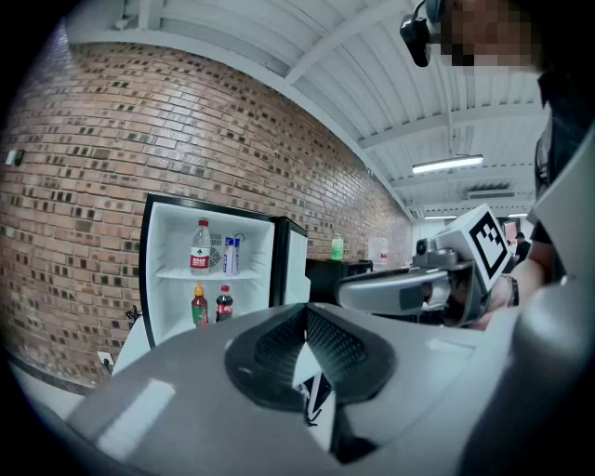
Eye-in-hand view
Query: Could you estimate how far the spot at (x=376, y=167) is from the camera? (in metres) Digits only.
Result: 2.25
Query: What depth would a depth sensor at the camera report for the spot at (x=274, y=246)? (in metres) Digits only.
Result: 0.48
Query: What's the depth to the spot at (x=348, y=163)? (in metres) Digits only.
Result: 1.59
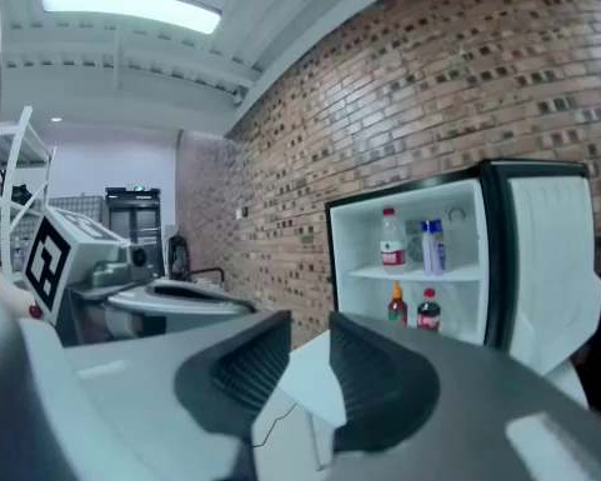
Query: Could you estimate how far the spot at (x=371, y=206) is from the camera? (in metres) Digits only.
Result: 0.49
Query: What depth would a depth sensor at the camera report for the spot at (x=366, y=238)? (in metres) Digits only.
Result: 0.64
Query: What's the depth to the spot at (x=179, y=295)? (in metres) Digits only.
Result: 0.15
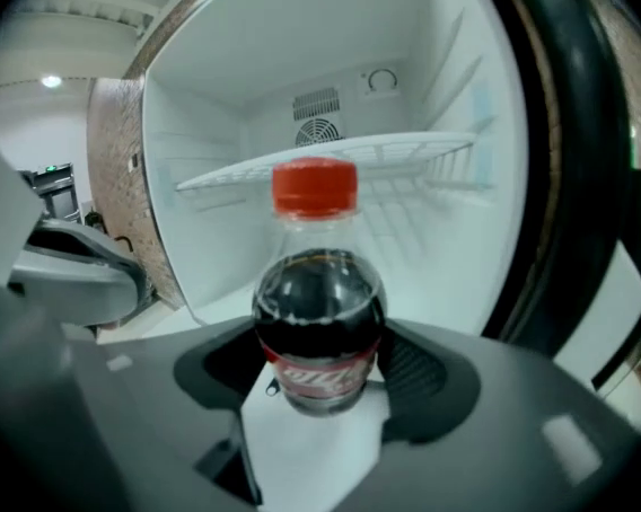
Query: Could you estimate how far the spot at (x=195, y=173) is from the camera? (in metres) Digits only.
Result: 0.23
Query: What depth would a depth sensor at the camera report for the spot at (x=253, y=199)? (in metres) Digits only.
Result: 0.35
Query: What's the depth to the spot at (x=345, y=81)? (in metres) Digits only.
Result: 0.20
